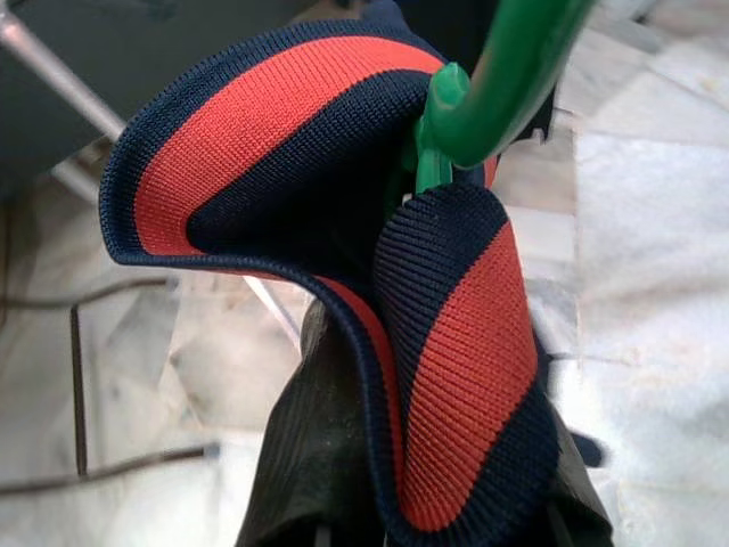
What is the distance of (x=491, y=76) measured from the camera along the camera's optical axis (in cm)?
6.3

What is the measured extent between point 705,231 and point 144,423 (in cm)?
112.5

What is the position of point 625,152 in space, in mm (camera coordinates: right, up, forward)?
(519, 247, 931)

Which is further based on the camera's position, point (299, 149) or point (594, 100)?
point (594, 100)

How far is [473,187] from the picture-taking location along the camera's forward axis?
0.065 metres

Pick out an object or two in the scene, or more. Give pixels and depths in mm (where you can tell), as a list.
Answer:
- green hanger (500,79)
- red-striped collar (456,377): 54 mm

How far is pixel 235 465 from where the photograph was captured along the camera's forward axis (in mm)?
831

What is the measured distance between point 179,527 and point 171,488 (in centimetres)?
7.0

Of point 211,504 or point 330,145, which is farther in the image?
point 211,504

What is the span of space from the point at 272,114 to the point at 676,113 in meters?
1.124

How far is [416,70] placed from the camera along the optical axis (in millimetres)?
73

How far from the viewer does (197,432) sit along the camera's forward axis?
88.3 cm

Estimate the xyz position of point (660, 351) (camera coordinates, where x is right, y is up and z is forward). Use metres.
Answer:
(0.468, -0.125, 0.742)

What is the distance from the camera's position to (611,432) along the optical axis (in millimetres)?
702

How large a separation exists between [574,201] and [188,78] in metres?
0.953

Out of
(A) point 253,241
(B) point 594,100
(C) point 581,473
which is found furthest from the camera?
(B) point 594,100

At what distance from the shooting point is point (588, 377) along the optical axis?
751 mm

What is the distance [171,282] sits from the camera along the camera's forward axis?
3.618 feet
